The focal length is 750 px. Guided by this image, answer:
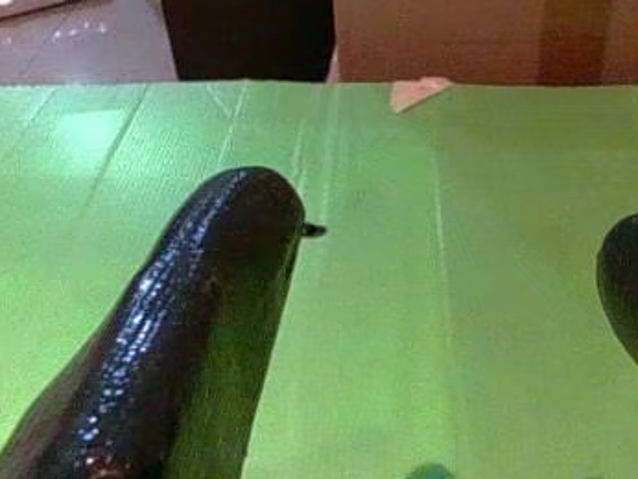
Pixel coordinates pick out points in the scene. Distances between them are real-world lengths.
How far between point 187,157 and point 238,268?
0.37 m

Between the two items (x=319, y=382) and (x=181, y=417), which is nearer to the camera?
(x=181, y=417)

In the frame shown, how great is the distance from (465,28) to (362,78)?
8.1 centimetres

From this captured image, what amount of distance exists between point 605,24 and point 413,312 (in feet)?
0.90

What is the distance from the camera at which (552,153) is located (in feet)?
1.39

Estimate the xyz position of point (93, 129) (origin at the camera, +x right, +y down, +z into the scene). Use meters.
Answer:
(-0.138, -0.068, 0.473)

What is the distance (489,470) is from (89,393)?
0.799 ft

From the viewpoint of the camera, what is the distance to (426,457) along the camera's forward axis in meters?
0.29

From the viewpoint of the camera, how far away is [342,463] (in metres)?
0.29

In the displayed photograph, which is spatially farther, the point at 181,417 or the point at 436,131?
the point at 436,131

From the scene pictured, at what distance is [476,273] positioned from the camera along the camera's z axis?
1.169 feet

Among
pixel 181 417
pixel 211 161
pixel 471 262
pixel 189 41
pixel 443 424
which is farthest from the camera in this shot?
pixel 189 41

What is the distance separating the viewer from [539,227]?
14.84 inches

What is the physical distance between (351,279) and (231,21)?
0.63 m

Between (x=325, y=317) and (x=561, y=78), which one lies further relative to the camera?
(x=561, y=78)

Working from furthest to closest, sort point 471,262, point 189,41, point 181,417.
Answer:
point 189,41
point 471,262
point 181,417

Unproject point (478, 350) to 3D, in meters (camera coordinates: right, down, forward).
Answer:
(0.068, 0.048, 0.322)

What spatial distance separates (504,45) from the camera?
0.50 metres

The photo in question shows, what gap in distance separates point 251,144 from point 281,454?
0.21 metres

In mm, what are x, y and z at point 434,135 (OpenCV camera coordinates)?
(69, -62, 444)

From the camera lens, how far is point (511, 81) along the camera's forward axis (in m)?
0.52

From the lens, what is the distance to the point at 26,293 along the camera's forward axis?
1.202 feet

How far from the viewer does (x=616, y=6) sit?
0.47 metres
